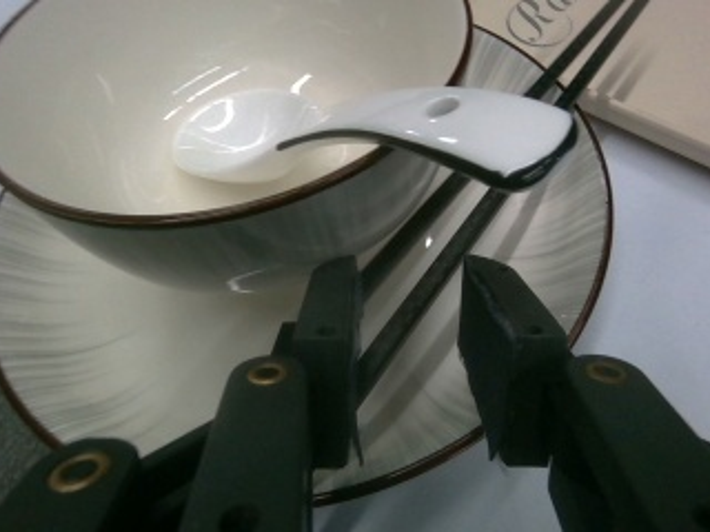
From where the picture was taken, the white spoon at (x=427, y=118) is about 78 mm away.
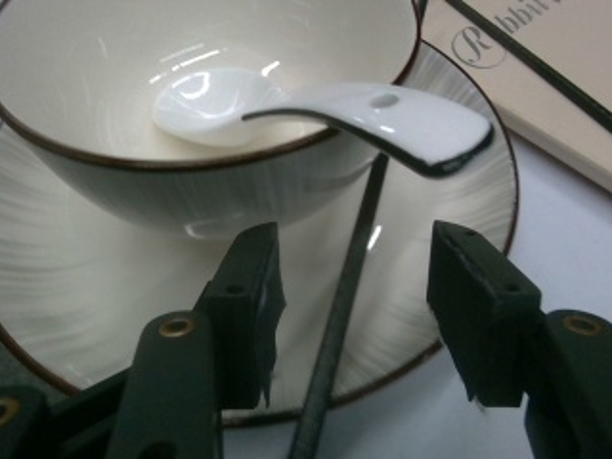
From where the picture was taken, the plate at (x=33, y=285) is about 134 mm away.
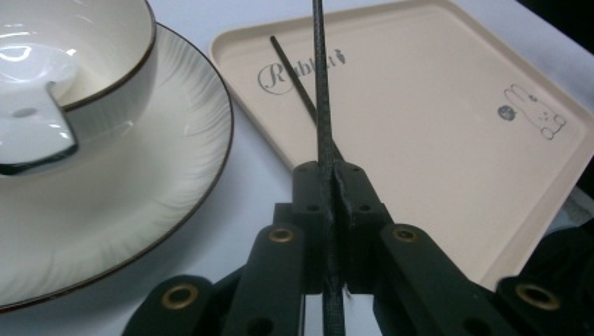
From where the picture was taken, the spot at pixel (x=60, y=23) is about 152 mm away.
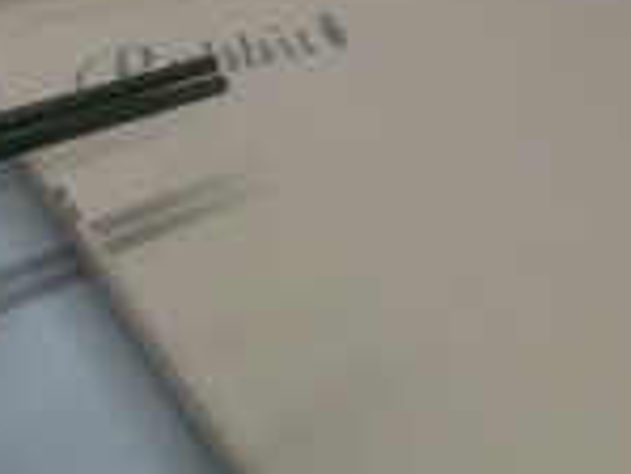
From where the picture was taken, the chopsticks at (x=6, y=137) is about 179 mm away.
